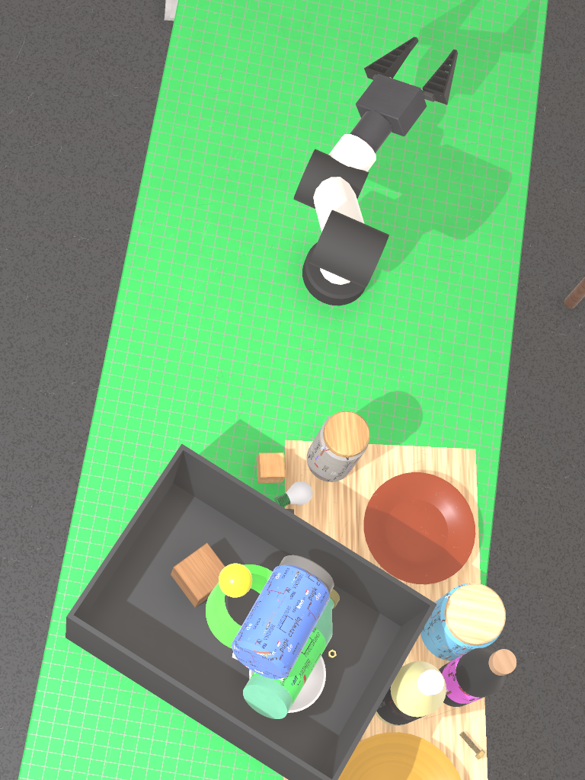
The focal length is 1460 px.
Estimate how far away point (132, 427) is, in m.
2.02
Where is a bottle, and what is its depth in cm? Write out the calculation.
Position in the image: (413, 694)
Opposite edges: (391, 684), (436, 709)
Size in the image = √((436 − 391)² + (709 − 684)²) = 51 px
Physical size ≈ 6.4 cm
Depth = focal length × physical size ÷ size in the image = 1460 × 6.4 ÷ 51 = 183.2 cm
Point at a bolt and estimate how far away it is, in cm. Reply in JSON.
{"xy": [472, 746], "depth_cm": 194.9}
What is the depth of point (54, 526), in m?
2.91
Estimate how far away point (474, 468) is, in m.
2.08
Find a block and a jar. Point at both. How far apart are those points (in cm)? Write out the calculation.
Block: pixel (198, 574), depth ≈ 191.5 cm
Jar: pixel (338, 446), depth ≈ 191.6 cm
Difference across the image ≈ 24.9 cm
Depth difference = 191.6 − 191.5 = 0.1 cm
Distance = √(difference across the image² + depth difference²) = √(24.9² + 0.1²) = 24.9 cm
